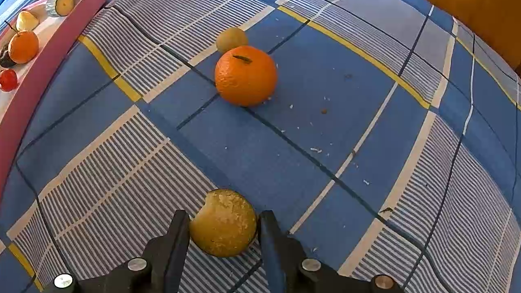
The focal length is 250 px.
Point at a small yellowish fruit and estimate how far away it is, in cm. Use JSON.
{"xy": [232, 39], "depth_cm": 17.0}
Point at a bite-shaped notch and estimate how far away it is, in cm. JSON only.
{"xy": [225, 222], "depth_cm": 11.0}
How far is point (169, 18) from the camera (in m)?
0.216
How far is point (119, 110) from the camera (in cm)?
17.4
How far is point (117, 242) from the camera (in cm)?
13.4
